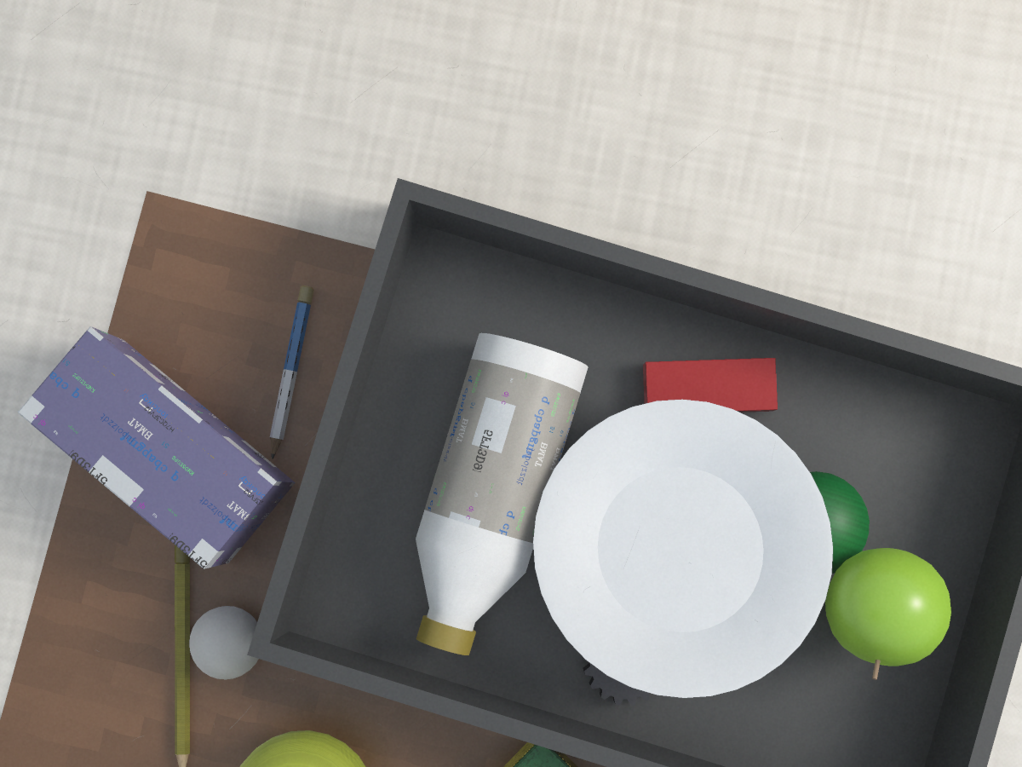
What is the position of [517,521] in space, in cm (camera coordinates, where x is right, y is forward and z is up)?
(0.3, 83.3, -7.3)

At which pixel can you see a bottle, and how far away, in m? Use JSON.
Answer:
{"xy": [492, 481], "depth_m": 0.828}

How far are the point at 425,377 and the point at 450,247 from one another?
7.5 cm

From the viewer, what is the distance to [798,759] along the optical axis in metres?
0.88

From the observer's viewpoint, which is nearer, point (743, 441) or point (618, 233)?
point (743, 441)

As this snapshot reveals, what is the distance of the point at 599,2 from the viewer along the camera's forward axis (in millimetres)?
915

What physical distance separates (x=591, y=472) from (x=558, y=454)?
2.1cm

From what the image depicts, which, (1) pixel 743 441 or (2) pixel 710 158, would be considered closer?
(1) pixel 743 441

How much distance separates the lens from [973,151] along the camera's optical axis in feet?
2.98

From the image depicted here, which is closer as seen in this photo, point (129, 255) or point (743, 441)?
point (743, 441)

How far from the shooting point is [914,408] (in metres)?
0.89

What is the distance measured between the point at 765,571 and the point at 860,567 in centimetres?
5.0

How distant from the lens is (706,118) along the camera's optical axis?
910mm

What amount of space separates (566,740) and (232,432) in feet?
0.82

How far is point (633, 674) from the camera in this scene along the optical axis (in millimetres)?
813

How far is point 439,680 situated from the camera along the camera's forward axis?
2.862 ft

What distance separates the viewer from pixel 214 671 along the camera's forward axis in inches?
33.60

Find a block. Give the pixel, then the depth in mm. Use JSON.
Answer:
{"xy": [714, 383], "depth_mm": 877}

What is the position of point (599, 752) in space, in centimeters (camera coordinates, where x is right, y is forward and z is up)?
(4.6, 80.9, -18.9)
